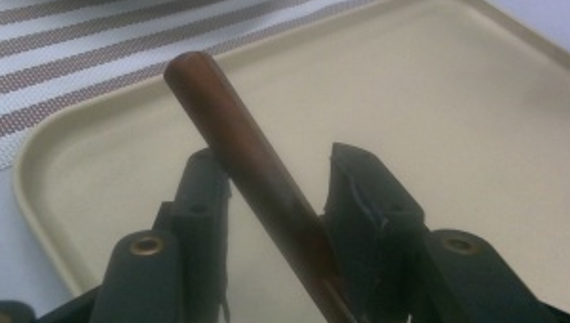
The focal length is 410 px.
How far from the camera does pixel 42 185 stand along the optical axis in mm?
143

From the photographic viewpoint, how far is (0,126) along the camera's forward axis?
156mm

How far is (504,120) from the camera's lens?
27.4cm

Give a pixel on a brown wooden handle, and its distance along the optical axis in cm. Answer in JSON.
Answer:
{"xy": [255, 162], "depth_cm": 8.8}

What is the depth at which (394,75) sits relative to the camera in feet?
0.873

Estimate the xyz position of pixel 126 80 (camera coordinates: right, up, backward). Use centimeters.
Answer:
(-7.8, 3.9, -19.4)

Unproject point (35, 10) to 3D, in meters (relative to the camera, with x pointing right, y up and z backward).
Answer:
(-0.132, 0.080, -0.202)

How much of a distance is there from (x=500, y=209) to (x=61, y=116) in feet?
0.695

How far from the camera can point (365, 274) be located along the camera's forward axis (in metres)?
0.081

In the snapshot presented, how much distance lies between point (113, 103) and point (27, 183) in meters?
0.049

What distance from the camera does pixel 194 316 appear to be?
0.076 metres

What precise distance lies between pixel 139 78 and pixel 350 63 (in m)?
0.128

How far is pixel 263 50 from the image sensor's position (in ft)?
0.742

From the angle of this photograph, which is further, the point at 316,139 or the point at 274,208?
the point at 316,139

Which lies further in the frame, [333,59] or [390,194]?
[333,59]

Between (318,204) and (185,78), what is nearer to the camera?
(185,78)

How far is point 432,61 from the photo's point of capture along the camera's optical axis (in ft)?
0.958
